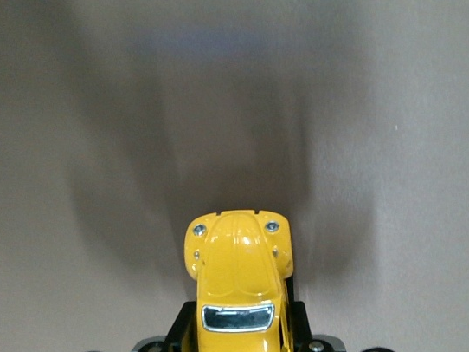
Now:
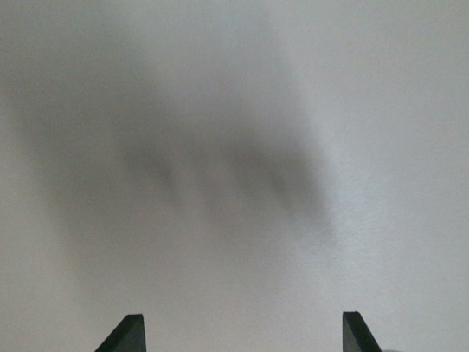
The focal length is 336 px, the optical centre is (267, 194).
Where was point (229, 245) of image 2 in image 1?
[371, 285]
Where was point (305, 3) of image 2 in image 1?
out of view
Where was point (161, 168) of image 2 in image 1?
[284, 97]
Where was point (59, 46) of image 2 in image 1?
out of view
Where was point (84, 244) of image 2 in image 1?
[77, 208]
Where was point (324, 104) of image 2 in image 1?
out of view
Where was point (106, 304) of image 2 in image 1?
[103, 325]
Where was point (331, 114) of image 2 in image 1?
out of view
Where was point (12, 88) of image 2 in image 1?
out of view
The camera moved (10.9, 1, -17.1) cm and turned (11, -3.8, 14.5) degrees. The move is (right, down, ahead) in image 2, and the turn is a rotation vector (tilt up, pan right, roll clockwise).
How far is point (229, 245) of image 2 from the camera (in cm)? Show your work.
Match in image 1: (371, 285)
Lens distortion: small
With the camera's turn undone = (371, 285) rotated by (-11, 3.8, -14.5) degrees = (434, 326)
Shift in x = 434 − 229 = 205 px
Pixels from centre = 434 − 267 = 167 px
Depth = (focal length × move right − pixels from centre × move ahead) / shift = (336 × 10.9 − 167 × (-17.1)) / 205 = (3662.4 − (-2855.7)) / 205 = 6518.1 / 205 = 31.8 cm
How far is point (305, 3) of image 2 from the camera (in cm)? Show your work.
Match in image 1: out of view, so can't triangulate
Depth by eye ≈ 28.7 cm
